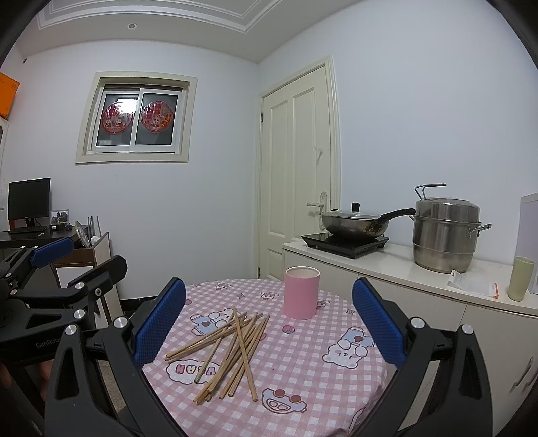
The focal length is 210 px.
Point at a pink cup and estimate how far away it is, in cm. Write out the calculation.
Location: (301, 281)
Edge pixels: (284, 291), (318, 293)
Apparent size = sqrt((318 - 284)**2 + (293 - 291)**2) = 34 px
Physical size ~ 7.5 cm
Depth = focal length * physical size / apparent size = 210 * 7.5 / 34 = 46.3 cm
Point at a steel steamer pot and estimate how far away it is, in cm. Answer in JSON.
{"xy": [441, 219], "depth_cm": 47.7}
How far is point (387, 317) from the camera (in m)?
0.074
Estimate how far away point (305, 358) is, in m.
0.300
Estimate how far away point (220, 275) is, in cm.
190.7
